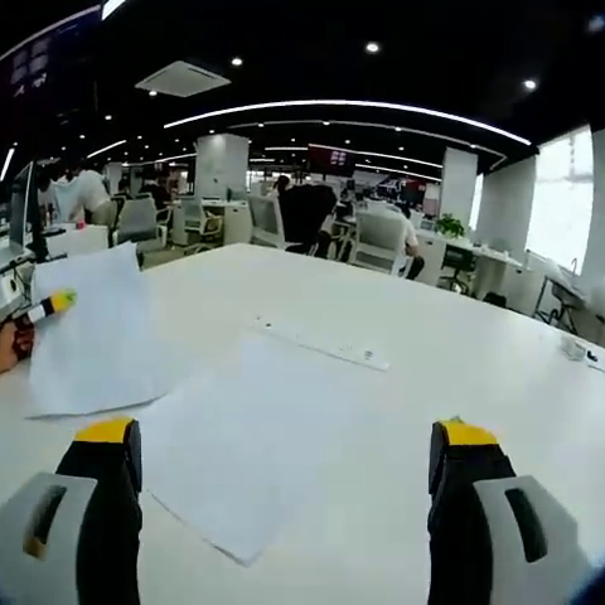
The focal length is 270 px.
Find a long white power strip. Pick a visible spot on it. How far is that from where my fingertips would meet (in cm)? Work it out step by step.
Where the fingertips would meet: at (307, 414), depth ≈ 12.8 cm
Long white power strip: at (362, 356), depth ≈ 44.9 cm
Forward = object depth - fingertip depth = 44.9 - 12.8 = 32.1 cm
Right of the fingertips ≈ 12.4 cm
Down from the fingertips ≈ 3.2 cm
Straight-line distance = √(forward² + right² + down²) = √(32.1² + 12.4² + 3.2²) = 34.6 cm
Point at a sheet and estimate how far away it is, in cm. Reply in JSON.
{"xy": [238, 441], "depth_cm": 27.0}
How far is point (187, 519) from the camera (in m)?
0.171
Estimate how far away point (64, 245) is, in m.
1.461
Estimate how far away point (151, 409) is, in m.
0.292
